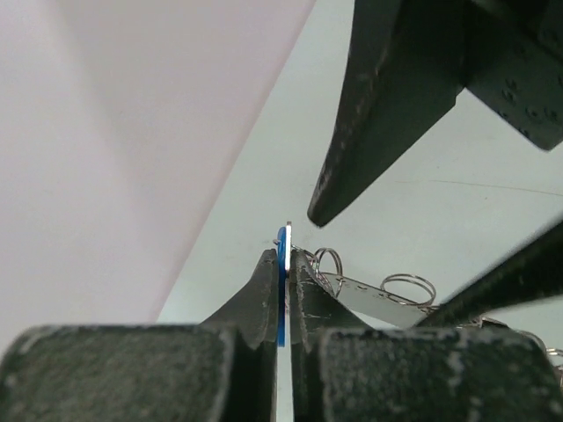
Farther one, the spot at pixel (331,376) or the spot at pixel (333,88)?
the spot at pixel (333,88)

Going by depth from the camera, is the spot at pixel (32,287) the nearer one relative to the spot located at (281,263)?
no

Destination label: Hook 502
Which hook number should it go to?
Hook 502

What depth would a depth sensor at the camera report for the spot at pixel (69,119)? No need to be exact. Say it as you would aloud.
fifty-eight centimetres

Depth check: which is nearer the camera, the spot at pixel (261,99) or the spot at pixel (488,191)?
the spot at pixel (488,191)

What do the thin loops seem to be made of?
They seem to be made of metal wire.

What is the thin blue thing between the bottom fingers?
A narrow blue strip, seen edge-on

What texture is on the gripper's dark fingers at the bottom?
Small raised bumps

